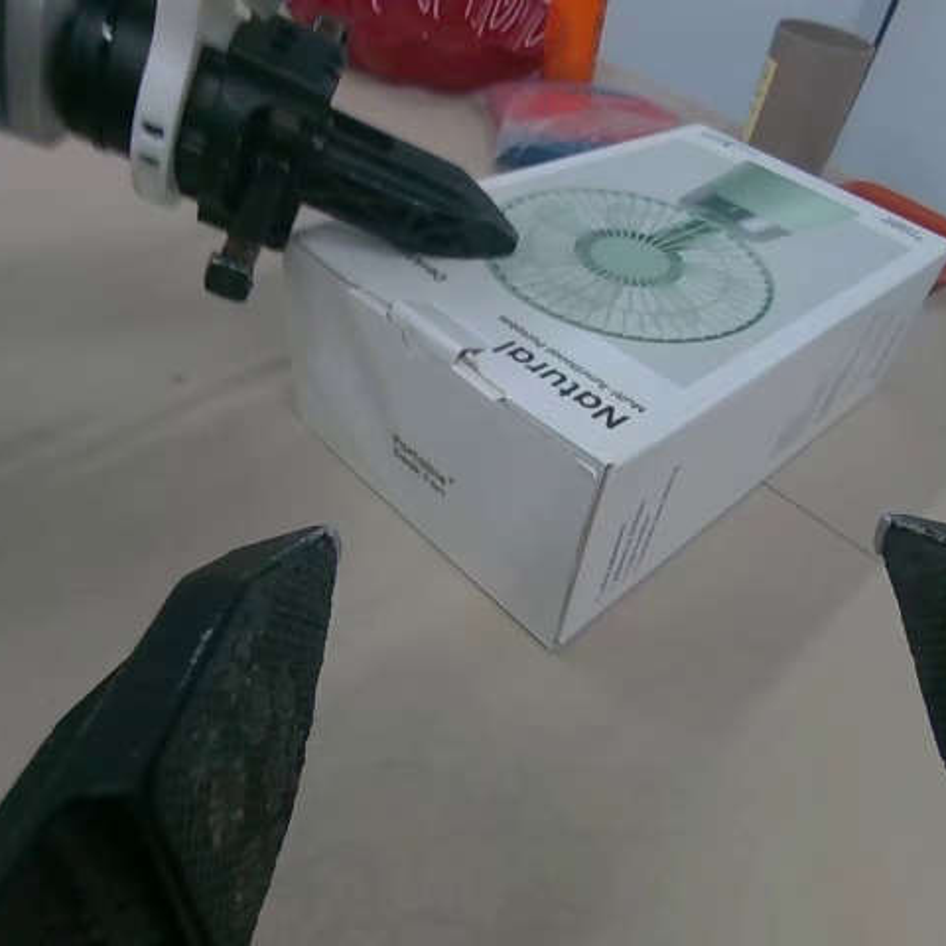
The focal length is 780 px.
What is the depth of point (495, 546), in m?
0.263
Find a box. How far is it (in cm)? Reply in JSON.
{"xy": [558, 405], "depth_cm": 22.3}
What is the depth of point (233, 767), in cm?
6.7
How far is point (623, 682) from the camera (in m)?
0.264
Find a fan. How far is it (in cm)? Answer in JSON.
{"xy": [619, 265], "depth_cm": 28.7}
